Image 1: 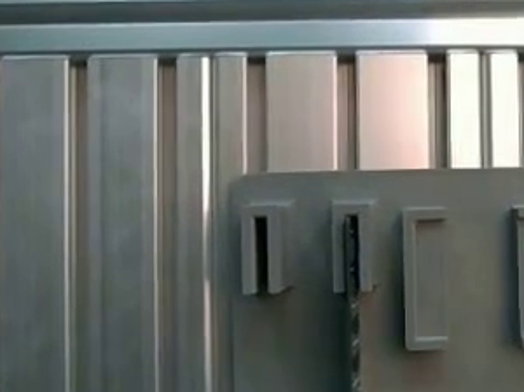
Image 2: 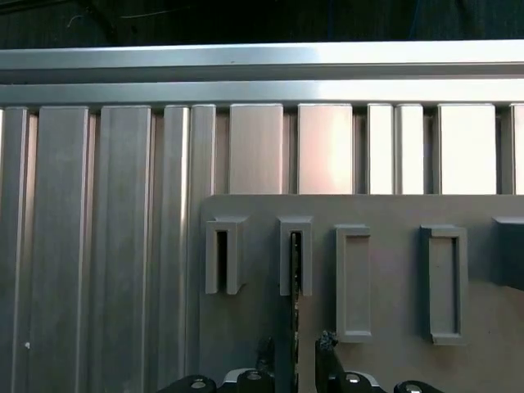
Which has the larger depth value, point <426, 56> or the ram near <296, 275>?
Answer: Point <426, 56>
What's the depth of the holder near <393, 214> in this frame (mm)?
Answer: Roughly 176 mm
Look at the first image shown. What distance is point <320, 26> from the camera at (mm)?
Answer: Roughly 306 mm
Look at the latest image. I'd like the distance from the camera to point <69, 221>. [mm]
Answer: Roughly 192 mm
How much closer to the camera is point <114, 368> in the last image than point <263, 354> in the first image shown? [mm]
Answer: 112 mm
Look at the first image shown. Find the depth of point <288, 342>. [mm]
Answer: Roughly 298 mm
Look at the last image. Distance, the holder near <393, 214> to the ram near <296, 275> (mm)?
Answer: Roughly 64 mm
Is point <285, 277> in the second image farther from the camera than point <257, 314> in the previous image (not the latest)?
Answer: No
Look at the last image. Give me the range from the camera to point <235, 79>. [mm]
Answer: Roughly 191 mm
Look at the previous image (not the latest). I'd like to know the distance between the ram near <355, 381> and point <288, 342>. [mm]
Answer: Roughly 33 mm
